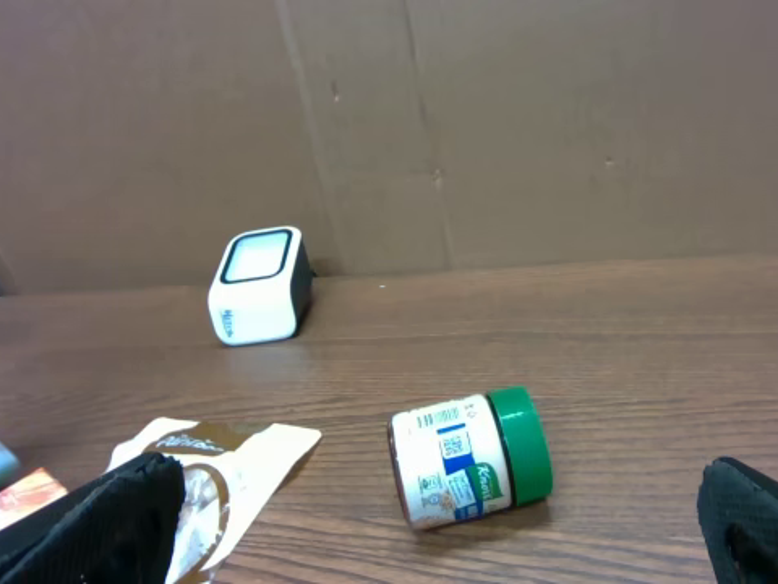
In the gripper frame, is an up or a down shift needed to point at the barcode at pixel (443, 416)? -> Down
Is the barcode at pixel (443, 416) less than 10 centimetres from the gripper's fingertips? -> No
